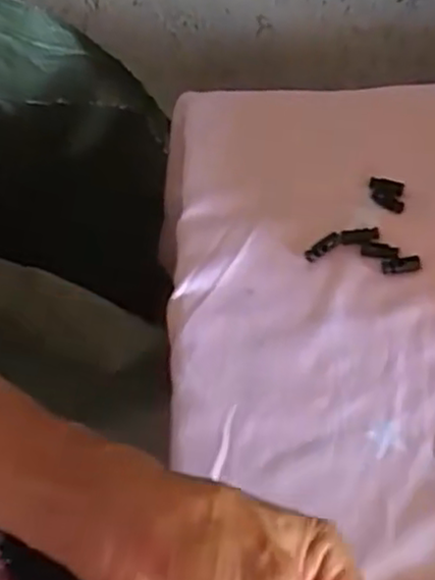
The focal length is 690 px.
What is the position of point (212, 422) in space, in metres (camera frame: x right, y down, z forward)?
(0.000, 0.067, 0.386)

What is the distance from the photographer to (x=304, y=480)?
0.368 meters

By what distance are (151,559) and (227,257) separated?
7.62 inches

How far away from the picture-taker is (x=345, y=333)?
407mm

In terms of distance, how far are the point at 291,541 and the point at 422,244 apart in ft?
0.702

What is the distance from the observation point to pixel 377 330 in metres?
0.407

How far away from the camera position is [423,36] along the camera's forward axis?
77.3cm

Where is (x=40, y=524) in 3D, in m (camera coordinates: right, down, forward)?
(-0.072, 0.096, 0.331)

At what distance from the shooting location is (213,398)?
393 mm

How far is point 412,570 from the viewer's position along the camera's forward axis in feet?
1.117

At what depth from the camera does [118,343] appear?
0.593 m

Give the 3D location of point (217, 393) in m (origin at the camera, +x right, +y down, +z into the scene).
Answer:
(0.002, 0.054, 0.393)

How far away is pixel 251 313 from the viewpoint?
1.386 ft

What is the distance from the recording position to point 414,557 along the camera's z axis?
1.131 ft

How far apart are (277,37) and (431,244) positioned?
17.77 inches
